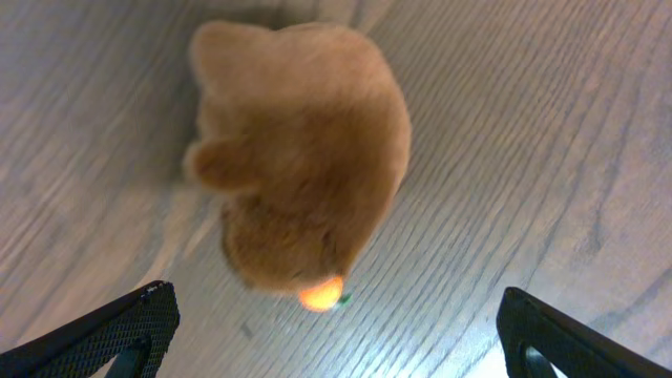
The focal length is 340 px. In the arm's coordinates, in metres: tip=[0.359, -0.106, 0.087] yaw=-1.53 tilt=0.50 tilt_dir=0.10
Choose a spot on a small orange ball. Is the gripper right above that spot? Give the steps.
Small orange ball: at (318, 298)
Spot straight below the gripper: (336, 280)
Gap right in the image ≈ -0.009 m
Gap up in the image ≈ -0.014 m
Image right, in the arm's axes = (cos(yaw), sin(yaw)) = (cos(-1.53), sin(-1.53)) = (0.041, -0.999)
Image up, in the arm's axes = (-sin(yaw), cos(yaw)) = (0.999, 0.041)
Move = gap right * image right + gap up * image up = -0.009 * (0.041, -0.999) + (-0.014) * (0.999, 0.041) = (-0.014, 0.008) m
Target = tip + move = (0.359, -0.106) + (-0.014, 0.008) = (0.345, -0.098) m
Length of the move = sqrt((-0.014)^2 + 0.008^2) = 0.016 m
Lined up (within 0.02 m)? 0.016 < 0.02, so yes
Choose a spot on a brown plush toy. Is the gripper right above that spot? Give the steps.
Brown plush toy: at (299, 151)
Spot straight below the gripper: (336, 280)
Gap right in the image ≈ -0.013 m
Gap up in the image ≈ 0.049 m
Image right, in the arm's axes = (cos(yaw), sin(yaw)) = (cos(-1.53), sin(-1.53)) = (0.041, -0.999)
Image up, in the arm's axes = (-sin(yaw), cos(yaw)) = (0.999, 0.041)
Move = gap right * image right + gap up * image up = -0.013 * (0.041, -0.999) + 0.049 * (0.999, 0.041) = (0.048, 0.015) m
Target = tip + move = (0.359, -0.106) + (0.048, 0.015) = (0.407, -0.091) m
Length of the move = sqrt(0.048^2 + 0.015^2) = 0.050 m
Lined up (within 0.02 m)? 0.050 >= 0.02, so no
